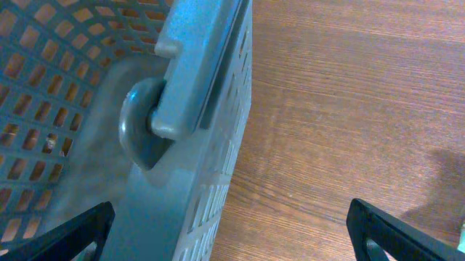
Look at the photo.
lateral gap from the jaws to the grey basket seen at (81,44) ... 19.8 centimetres left
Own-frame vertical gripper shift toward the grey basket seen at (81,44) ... up
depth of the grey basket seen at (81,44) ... 30.6 centimetres
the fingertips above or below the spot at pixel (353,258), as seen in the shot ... above
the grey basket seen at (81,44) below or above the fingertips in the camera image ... above
